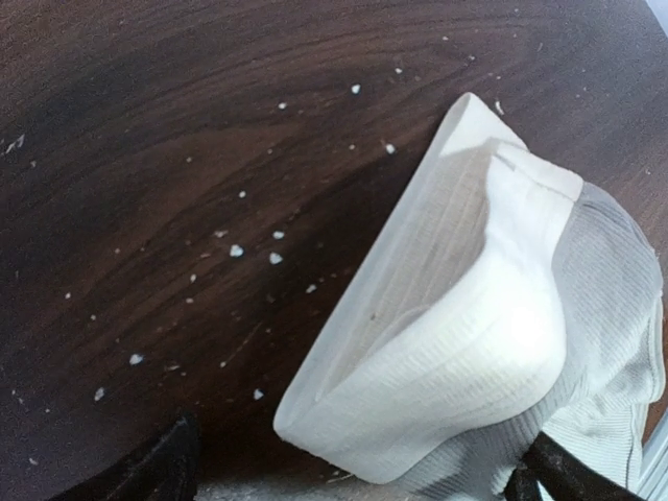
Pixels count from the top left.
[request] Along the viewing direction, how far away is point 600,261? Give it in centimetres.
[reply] 10.0 centimetres
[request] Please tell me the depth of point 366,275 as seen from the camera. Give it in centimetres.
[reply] 11.0 centimetres
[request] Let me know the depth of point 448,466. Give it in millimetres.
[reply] 84 millimetres
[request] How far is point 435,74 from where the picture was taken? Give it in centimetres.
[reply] 12.7 centimetres
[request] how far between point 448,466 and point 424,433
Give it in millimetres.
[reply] 17 millimetres
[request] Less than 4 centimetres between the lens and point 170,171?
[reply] no
